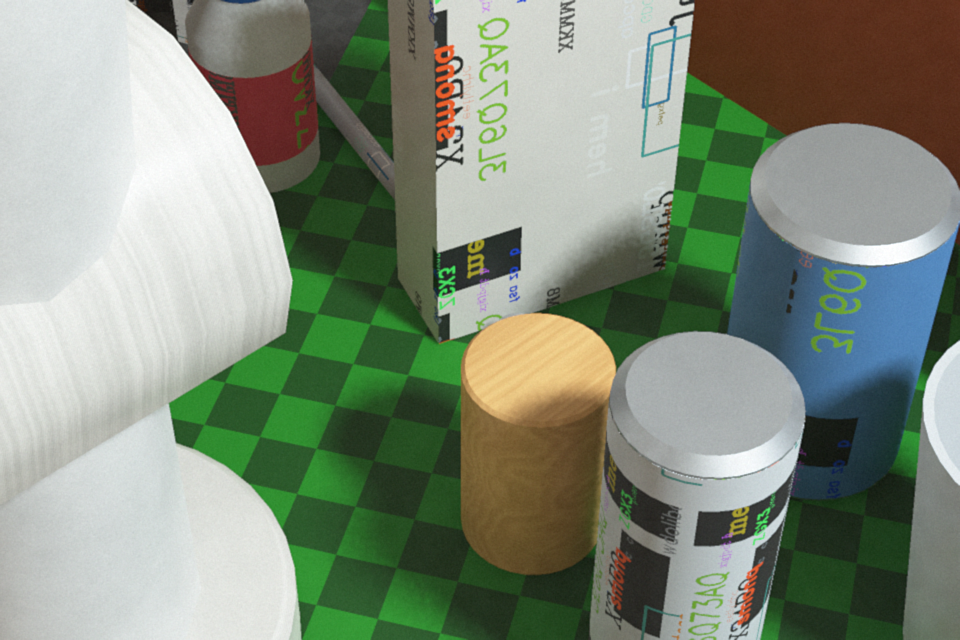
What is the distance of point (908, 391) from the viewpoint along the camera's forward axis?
0.606 meters

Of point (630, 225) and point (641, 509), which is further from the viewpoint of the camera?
point (630, 225)

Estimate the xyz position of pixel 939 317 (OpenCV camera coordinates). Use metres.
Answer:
(0.177, -0.001, 0.697)

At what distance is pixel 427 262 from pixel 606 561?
0.175 metres

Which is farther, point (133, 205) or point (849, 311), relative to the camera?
point (849, 311)

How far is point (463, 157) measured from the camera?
2.048ft

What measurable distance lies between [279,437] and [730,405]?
0.717 feet

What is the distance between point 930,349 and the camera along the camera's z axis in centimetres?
68.5

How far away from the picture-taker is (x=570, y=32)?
607 mm

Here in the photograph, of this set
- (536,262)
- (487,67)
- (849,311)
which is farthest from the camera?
(536,262)

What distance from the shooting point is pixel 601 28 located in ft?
2.007

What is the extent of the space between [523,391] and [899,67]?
23.7 centimetres

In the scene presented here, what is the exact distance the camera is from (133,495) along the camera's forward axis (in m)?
0.490

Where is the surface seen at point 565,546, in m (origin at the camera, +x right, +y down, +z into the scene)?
(0.028, 0.075, 0.602)

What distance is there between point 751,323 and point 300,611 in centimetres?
17.7

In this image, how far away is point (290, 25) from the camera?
2.296ft

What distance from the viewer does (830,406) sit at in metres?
0.594
